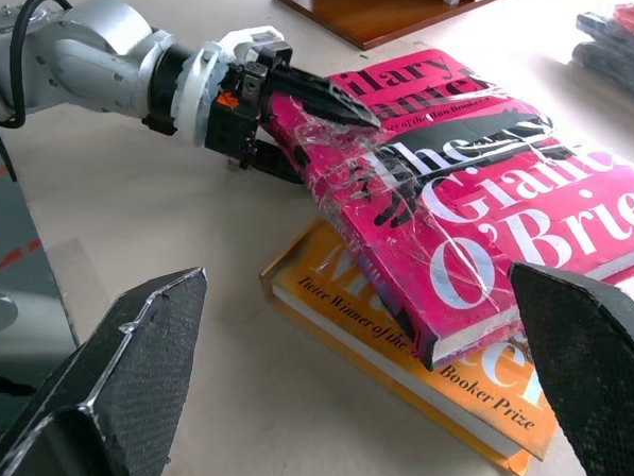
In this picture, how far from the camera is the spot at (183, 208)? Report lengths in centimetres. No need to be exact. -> 27 cm
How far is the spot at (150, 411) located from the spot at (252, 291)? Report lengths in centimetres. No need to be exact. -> 17 cm
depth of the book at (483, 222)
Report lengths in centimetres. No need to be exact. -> 19 cm
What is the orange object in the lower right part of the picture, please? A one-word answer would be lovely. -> Book
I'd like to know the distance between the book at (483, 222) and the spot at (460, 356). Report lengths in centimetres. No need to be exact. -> 6 cm
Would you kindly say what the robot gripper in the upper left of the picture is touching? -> It is touching the corner of a pink book with clear plastic wrap on it.
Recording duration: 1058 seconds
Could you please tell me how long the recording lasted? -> 1058 seconds
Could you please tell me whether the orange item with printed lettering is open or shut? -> The orange item is shut.
